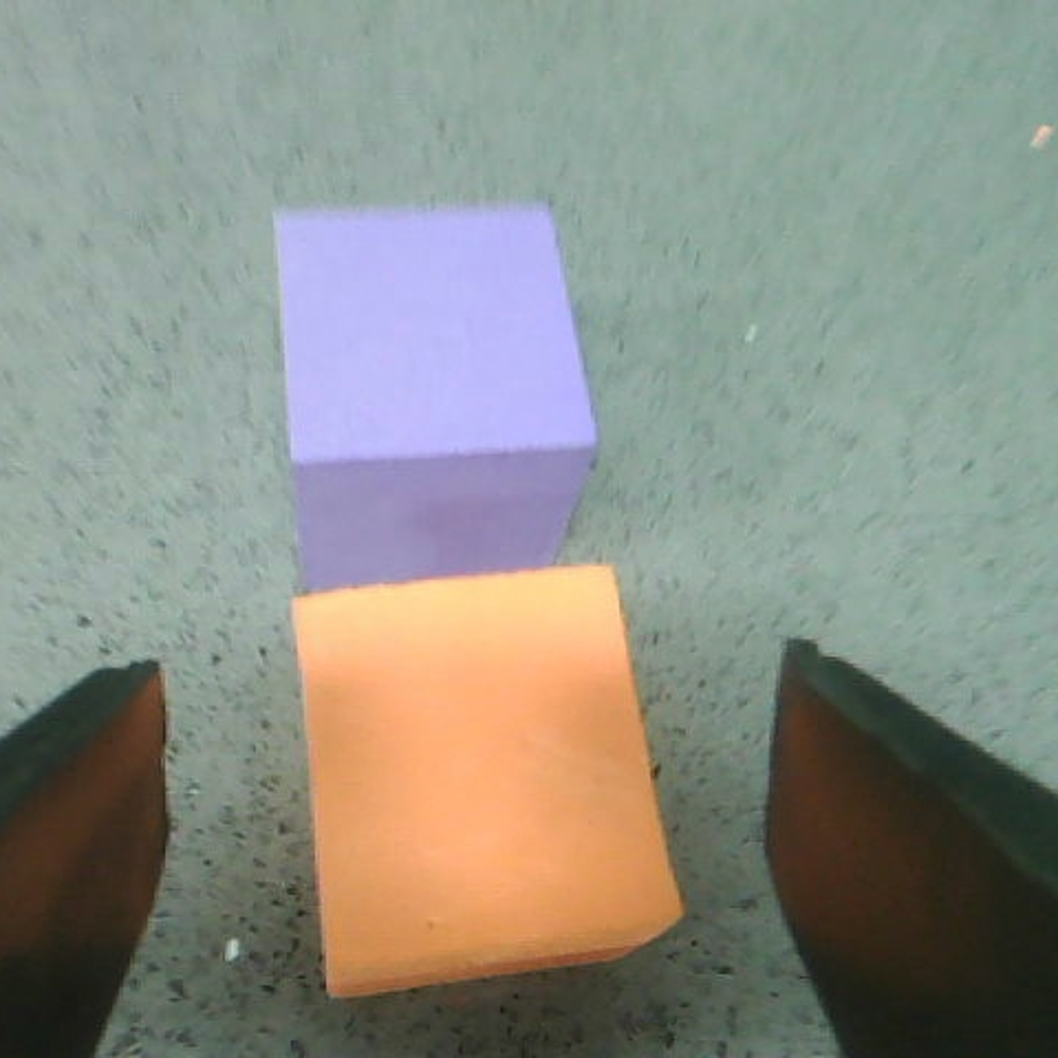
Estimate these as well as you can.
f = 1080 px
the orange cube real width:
5.6 centimetres
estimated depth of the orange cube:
17.5 centimetres
